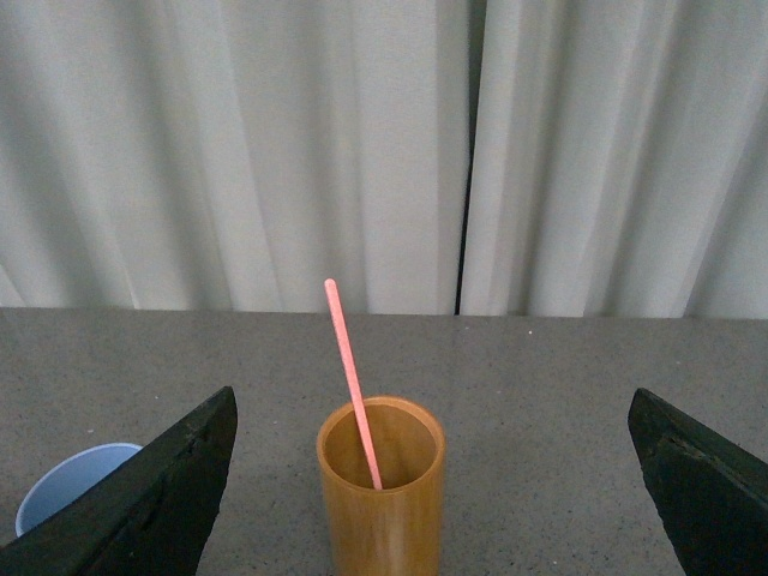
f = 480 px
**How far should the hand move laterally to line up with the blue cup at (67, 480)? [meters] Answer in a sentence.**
Seen from the wrist camera, the blue cup at (67, 480) is offset from the fingertips by 0.220 m to the left.

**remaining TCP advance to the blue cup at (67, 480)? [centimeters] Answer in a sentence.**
The approach-axis offset between the TCP and the blue cup at (67, 480) is 13.5 cm.

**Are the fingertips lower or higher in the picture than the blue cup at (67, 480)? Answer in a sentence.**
In the picture, the fingertips appear higher than the blue cup at (67, 480).

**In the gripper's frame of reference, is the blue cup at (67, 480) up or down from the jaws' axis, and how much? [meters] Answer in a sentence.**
The gripper's vertical error to the blue cup at (67, 480), expressed in its own frame, is 0.196 m down.

